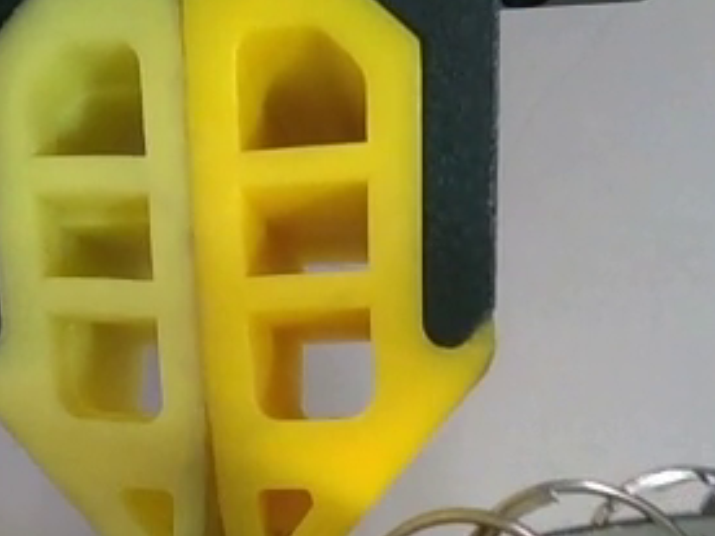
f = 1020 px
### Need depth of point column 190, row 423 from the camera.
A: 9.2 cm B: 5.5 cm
A

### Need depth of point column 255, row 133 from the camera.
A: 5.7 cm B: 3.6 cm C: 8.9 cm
C

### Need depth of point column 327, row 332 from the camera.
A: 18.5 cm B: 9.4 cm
B

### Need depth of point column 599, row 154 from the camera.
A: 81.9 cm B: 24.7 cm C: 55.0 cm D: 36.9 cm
D

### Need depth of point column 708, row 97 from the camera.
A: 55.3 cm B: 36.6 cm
B

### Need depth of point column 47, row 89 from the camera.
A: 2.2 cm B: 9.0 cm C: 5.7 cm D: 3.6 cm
B

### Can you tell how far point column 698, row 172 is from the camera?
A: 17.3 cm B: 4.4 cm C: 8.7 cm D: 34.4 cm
D

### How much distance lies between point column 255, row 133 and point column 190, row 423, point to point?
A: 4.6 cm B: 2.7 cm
B

